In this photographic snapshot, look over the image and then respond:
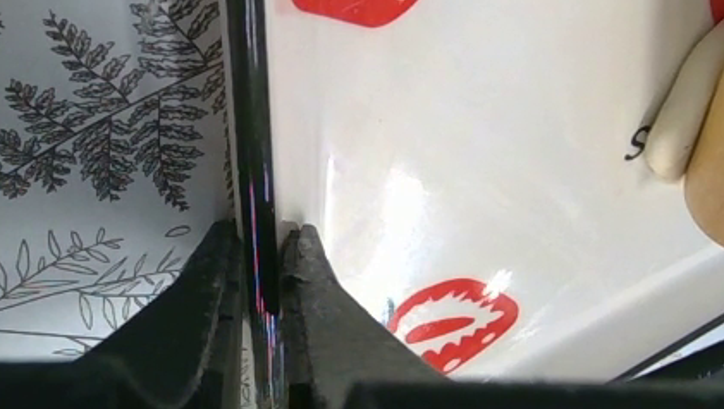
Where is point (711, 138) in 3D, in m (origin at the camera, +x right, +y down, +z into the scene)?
(0.087, -0.017, 0.196)

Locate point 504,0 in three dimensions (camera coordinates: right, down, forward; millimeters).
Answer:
(28, -41, 151)

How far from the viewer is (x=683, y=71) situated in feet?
0.662

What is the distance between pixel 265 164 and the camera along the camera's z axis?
13.3 centimetres

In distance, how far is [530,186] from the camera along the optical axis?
0.646 feet

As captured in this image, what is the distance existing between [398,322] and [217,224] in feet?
0.244

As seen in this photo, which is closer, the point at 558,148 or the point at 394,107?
the point at 394,107

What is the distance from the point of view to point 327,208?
15.8 centimetres

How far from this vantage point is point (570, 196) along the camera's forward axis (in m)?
0.211

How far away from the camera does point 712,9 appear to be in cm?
19.6

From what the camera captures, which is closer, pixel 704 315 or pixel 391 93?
pixel 391 93

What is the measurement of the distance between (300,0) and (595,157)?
0.370 ft

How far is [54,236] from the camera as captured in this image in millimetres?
125

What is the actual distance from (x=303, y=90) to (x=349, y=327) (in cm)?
5.6

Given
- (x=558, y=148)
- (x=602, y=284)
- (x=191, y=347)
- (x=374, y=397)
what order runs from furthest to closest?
(x=602, y=284)
(x=558, y=148)
(x=191, y=347)
(x=374, y=397)

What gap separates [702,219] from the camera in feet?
0.691

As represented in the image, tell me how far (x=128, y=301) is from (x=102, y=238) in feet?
0.062

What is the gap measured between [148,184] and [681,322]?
26.4 cm

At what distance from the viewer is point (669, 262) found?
279 millimetres

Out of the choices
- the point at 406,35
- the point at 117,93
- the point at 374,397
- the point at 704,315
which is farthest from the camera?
the point at 704,315

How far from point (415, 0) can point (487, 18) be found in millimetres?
21

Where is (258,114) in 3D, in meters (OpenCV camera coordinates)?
(-0.018, -0.016, 0.125)

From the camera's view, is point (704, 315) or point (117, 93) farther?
point (704, 315)
